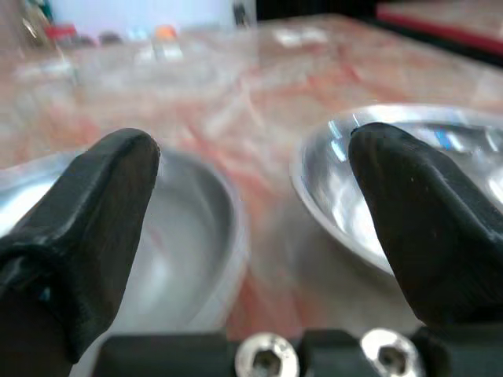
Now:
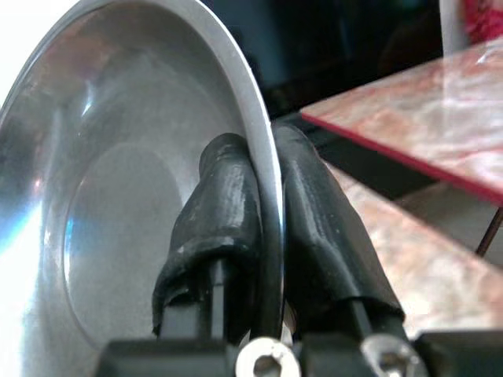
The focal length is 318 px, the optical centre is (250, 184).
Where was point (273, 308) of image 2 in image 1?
moved
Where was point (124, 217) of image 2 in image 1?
out of view
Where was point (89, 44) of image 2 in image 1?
out of view
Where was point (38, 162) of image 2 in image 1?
out of view
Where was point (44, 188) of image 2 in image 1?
out of view
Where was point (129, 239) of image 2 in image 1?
out of view
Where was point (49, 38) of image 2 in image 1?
out of view
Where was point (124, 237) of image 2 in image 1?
out of view
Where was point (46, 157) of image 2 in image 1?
out of view
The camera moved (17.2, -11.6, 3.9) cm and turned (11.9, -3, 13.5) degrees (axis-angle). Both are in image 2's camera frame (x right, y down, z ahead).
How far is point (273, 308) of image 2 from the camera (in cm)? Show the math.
In image 1: it moved, so can't triangulate
Estimated depth ≈ 6.5 cm
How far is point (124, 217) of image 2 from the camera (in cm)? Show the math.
In image 1: out of view, so can't triangulate
Estimated depth ≈ 13.8 cm
